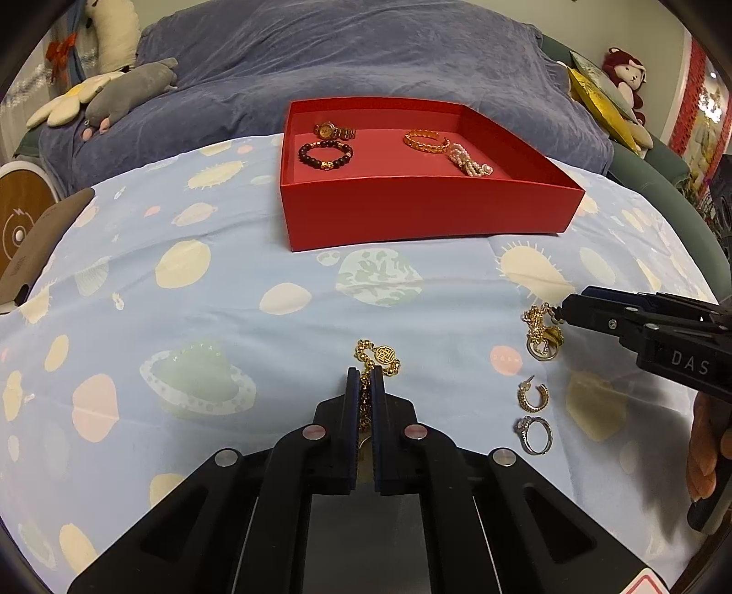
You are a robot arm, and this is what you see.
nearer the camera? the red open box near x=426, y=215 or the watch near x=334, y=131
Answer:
the red open box
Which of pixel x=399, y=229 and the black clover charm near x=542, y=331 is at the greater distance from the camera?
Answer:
pixel x=399, y=229
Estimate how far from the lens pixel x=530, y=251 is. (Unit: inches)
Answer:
around 7.7 in
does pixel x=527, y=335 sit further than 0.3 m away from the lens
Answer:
no
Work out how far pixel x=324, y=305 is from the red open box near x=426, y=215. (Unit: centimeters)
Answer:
around 8.6 cm
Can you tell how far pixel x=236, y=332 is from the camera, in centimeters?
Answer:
around 13.8 cm
